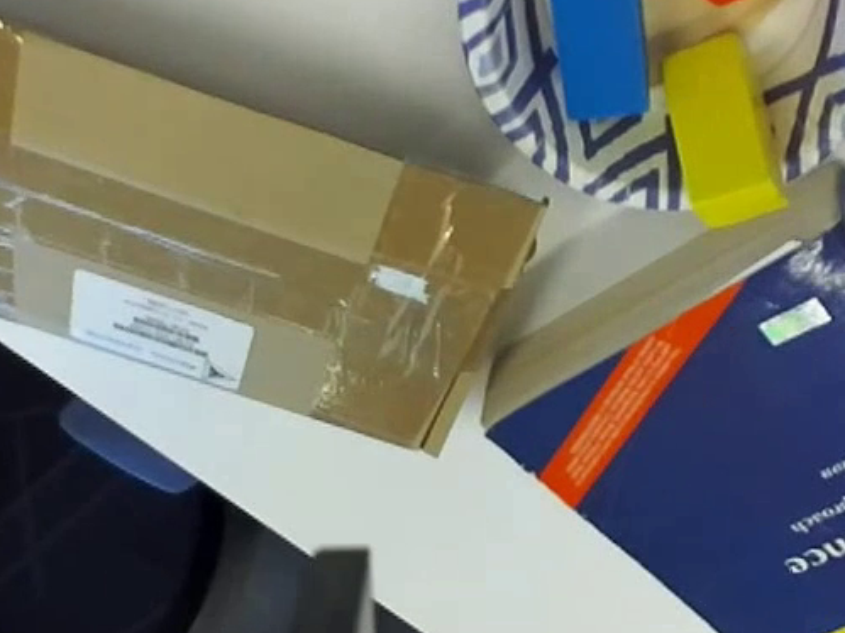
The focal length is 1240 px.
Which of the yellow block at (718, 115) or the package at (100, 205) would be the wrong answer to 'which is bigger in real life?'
The yellow block
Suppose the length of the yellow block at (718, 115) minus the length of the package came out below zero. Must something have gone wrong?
No
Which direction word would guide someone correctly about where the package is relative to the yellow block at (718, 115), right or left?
Left
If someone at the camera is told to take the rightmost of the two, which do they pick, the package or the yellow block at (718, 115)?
The yellow block
